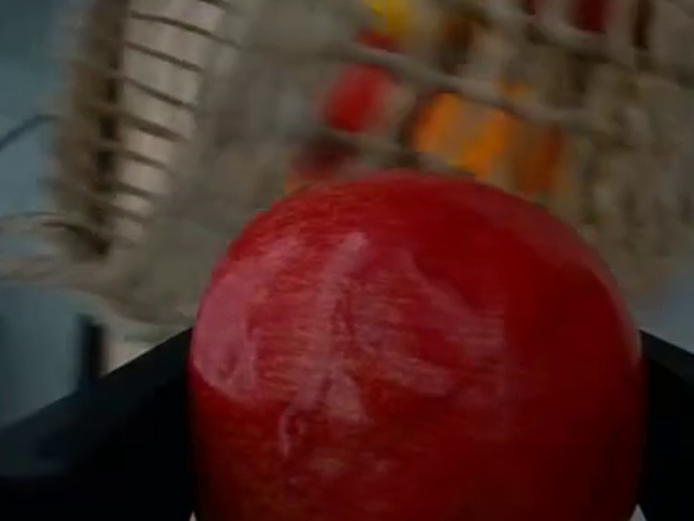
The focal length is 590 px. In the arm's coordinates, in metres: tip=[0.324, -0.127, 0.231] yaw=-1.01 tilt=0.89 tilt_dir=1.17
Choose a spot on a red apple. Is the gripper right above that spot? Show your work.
Red apple: at (417, 362)
Going straight down, the gripper lands at: (417, 355)
Gap right in the image ≈ 0.016 m
Gap up in the image ≈ -0.007 m
Image right, in the arm's axes = (cos(yaw), sin(yaw)) = (cos(-1.01), sin(-1.01)) = (0.532, -0.847)
Image up, in the arm's axes = (-sin(yaw), cos(yaw)) = (0.847, 0.532)
Move = gap right · image right + gap up · image up = 0.016 · (0.532, -0.847) + (-0.007) · (0.847, 0.532) = (0.003, -0.017) m
New position = tip + move = (0.324, -0.127) + (0.003, -0.017) = (0.327, -0.144) m
Distance to move = √(0.003² + (-0.017)²) = 0.017 m
Lined up (within 0.02 m)? 0.017 < 0.02, so yes
